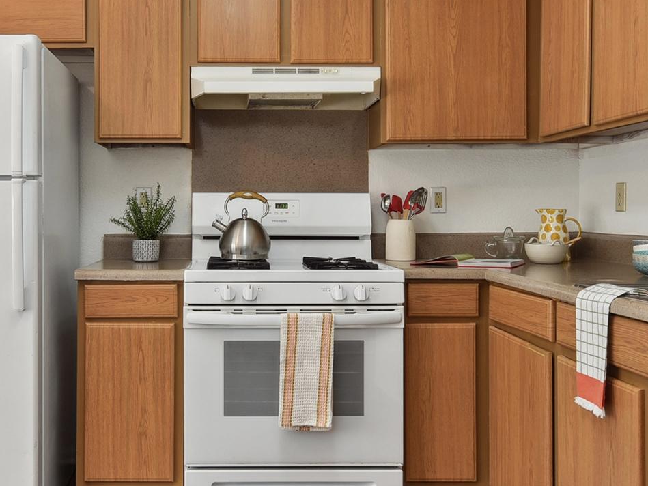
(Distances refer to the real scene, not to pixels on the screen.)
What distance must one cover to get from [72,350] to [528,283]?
1790 millimetres

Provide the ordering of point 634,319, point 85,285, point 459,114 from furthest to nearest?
1. point 459,114
2. point 85,285
3. point 634,319

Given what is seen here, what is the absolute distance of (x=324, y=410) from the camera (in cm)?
267

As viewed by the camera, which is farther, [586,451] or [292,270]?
[292,270]

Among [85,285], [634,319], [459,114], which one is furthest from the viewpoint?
[459,114]

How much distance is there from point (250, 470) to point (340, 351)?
20.7 inches

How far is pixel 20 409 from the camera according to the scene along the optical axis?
2.51 meters

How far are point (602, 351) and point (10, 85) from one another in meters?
1.96

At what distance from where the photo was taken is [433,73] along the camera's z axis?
3.20 m

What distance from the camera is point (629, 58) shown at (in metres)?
2.48

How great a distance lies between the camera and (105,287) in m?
2.74

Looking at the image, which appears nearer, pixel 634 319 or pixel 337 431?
pixel 634 319

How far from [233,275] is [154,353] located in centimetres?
43

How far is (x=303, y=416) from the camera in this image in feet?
8.74

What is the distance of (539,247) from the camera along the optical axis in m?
3.21

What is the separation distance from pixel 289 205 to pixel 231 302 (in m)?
0.81

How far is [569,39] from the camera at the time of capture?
9.63ft

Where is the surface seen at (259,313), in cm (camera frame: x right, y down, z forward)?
(-24, 25, 270)

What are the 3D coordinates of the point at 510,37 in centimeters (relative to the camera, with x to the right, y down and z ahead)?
(75, -86, 323)

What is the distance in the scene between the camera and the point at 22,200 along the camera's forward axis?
247cm

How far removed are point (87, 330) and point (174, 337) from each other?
1.05 ft

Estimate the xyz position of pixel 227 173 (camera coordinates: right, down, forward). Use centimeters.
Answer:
(-45, -32, 340)

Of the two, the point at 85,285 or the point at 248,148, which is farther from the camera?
the point at 248,148
